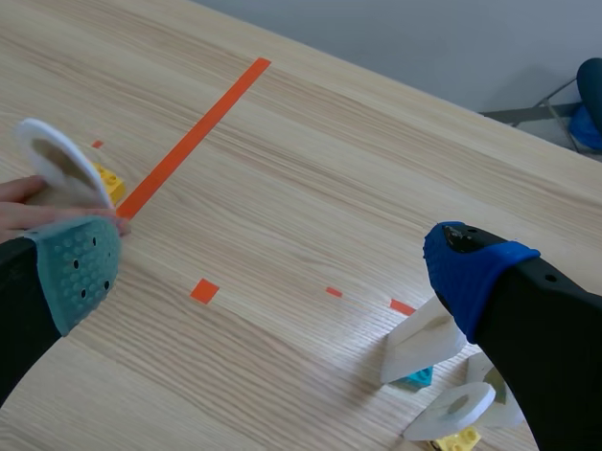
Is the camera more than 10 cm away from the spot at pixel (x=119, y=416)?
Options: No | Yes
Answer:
Yes
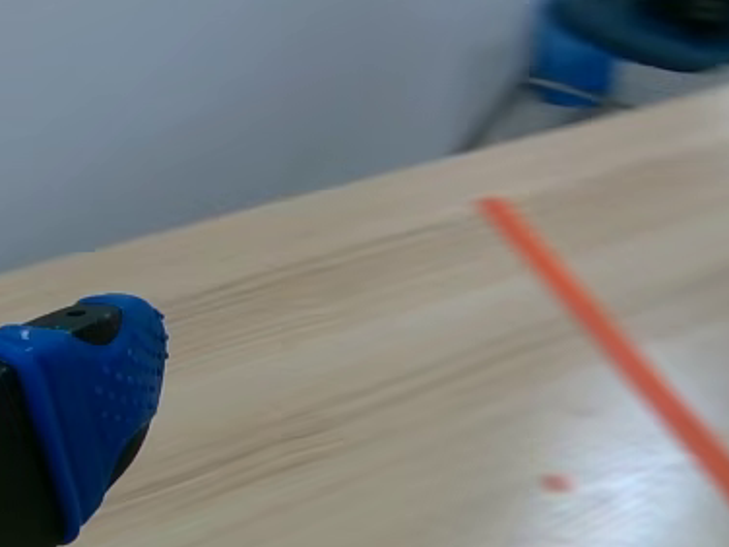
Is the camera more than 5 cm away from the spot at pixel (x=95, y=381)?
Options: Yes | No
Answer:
Yes
